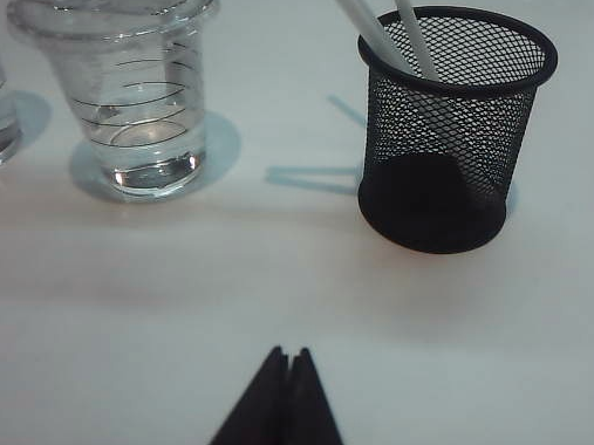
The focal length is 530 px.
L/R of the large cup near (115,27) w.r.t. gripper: left
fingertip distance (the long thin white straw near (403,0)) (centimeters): 20.1
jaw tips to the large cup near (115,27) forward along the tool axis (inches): 6.7
